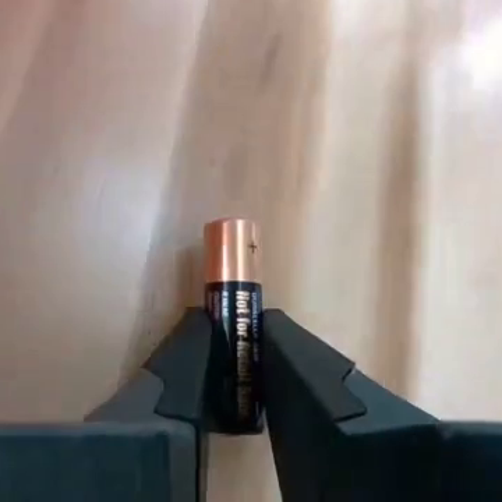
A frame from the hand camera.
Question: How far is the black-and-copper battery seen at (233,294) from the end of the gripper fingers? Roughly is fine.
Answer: Approximately 0.02 meters.

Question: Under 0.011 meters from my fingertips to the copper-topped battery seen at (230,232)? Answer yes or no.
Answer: no

